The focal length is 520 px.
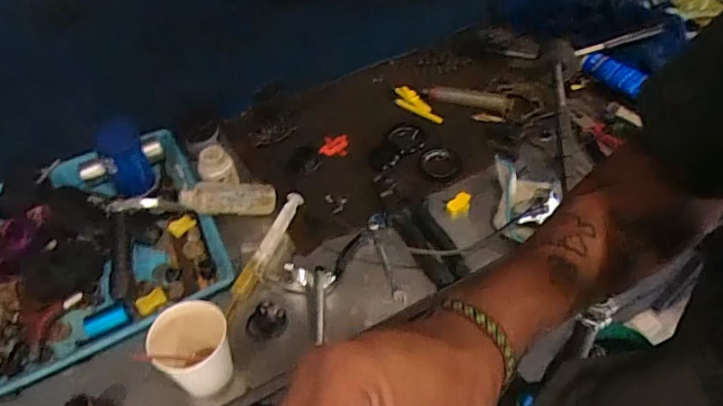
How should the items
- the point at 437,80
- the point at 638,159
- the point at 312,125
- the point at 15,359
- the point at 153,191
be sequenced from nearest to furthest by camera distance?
the point at 638,159 < the point at 15,359 < the point at 153,191 < the point at 312,125 < the point at 437,80

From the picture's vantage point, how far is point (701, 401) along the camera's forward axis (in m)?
0.21

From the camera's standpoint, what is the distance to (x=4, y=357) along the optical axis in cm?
55.2

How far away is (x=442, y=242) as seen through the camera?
62.3cm

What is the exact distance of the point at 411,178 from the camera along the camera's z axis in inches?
27.71

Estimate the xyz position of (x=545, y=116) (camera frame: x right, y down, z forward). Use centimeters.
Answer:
(28.2, -13.3, 79.6)

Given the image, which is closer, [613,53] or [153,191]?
[153,191]

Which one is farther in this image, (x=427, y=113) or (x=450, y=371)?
(x=427, y=113)

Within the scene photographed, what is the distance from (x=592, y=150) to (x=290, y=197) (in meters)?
0.43

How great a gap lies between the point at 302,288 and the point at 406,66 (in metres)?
0.44

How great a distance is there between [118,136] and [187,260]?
0.594 ft

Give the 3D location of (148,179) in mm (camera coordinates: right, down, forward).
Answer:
(-279, -31, 682)

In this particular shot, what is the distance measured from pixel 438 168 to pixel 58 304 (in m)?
0.50

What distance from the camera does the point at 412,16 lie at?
3.055 ft

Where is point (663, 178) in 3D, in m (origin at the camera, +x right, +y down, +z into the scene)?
(0.197, -0.016, 0.340)

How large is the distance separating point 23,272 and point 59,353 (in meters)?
0.11

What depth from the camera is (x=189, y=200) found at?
616 millimetres

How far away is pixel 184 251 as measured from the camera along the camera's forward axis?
0.64m

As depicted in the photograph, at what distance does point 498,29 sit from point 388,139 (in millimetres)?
349

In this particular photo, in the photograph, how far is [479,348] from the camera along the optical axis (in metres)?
0.25

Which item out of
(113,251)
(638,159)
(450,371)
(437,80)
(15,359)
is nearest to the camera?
(450,371)

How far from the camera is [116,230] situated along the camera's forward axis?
61.4cm

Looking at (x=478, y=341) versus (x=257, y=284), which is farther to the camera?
(x=257, y=284)
